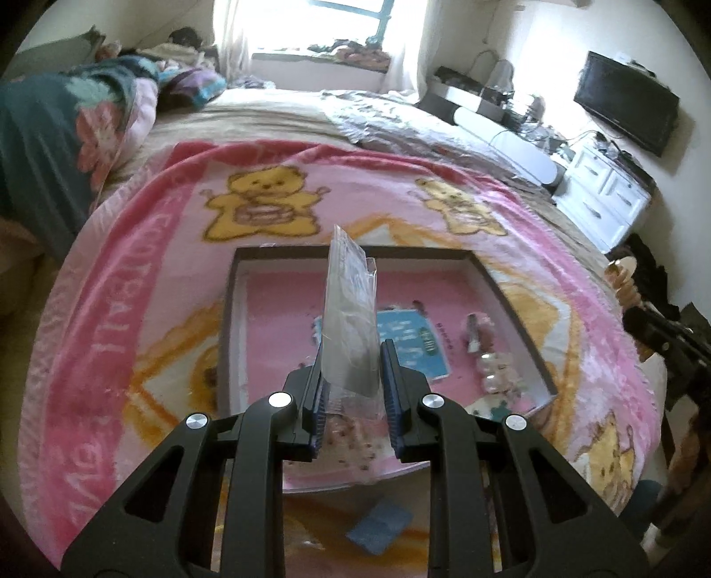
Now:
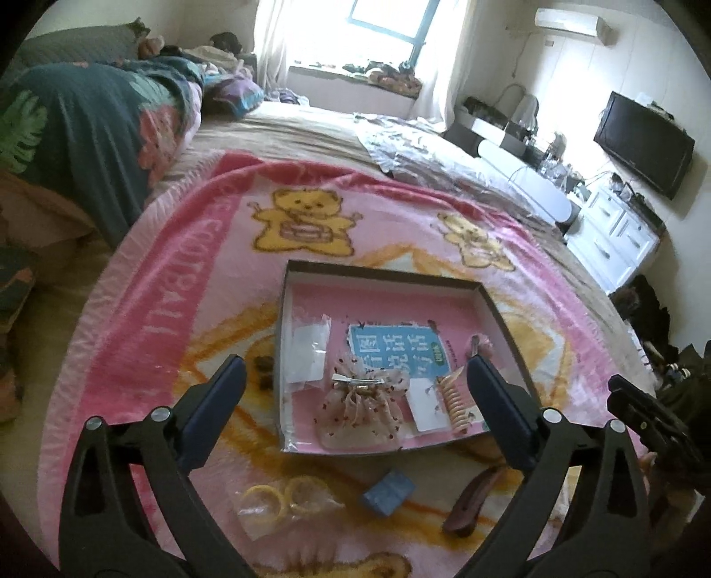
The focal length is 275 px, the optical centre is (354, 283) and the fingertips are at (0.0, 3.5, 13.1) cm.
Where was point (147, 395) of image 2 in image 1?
[100, 424]
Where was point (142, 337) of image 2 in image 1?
[91, 357]
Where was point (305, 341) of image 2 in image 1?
[263, 343]
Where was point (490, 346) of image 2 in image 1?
[491, 325]
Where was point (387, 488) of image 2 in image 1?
[376, 524]
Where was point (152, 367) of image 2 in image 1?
[103, 391]
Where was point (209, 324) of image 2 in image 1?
[156, 334]
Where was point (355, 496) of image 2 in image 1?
[339, 535]
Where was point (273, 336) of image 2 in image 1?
[226, 340]
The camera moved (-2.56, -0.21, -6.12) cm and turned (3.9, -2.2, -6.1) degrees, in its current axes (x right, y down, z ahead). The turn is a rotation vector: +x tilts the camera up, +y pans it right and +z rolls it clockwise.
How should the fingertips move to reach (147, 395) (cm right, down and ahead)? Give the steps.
Match in image 1: (100, 424)
Lens distortion: too large to triangulate
Estimated depth ≈ 19.7 cm
Right of the camera ≈ -20.5 cm
Down from the camera ≈ 11.1 cm
Offset = (right, down, depth) - fingertips = (-20.5, 11.1, 19.7) - (0.0, 3.5, 13.1) = (-20.5, 7.6, 6.6) cm
Would the fingertips close on that exact spot? no
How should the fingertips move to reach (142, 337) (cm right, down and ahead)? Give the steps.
Match in image 1: (91, 357)
Lens distortion: too large to triangulate
Estimated depth ≈ 23.5 cm
Right of the camera ≈ -23.7 cm
Down from the camera ≈ 6.0 cm
Offset = (right, down, depth) - fingertips = (-23.7, 6.0, 23.5) - (0.0, 3.5, 13.1) = (-23.7, 2.5, 10.4) cm
Would the fingertips close on that exact spot? no
